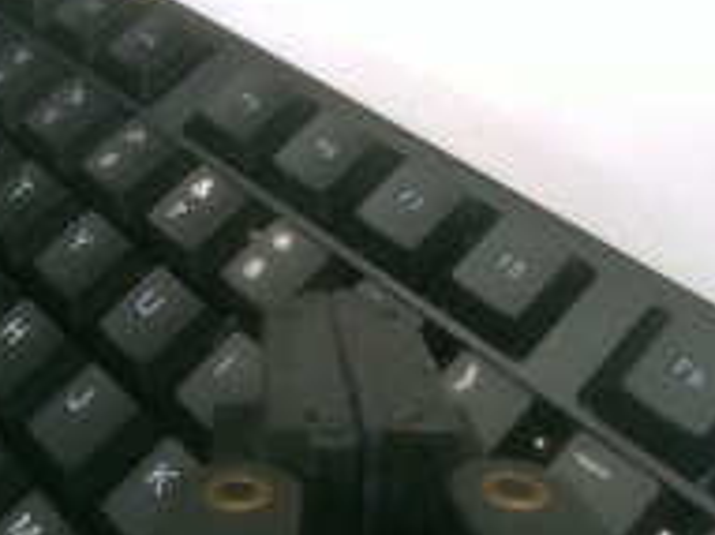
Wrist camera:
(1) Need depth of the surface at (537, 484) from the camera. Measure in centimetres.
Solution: 7.1 cm
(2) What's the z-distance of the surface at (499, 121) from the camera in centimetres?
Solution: 17.1 cm
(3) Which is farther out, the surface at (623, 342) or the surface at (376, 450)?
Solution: the surface at (623, 342)
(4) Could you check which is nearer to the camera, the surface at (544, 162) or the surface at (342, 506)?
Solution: the surface at (342, 506)
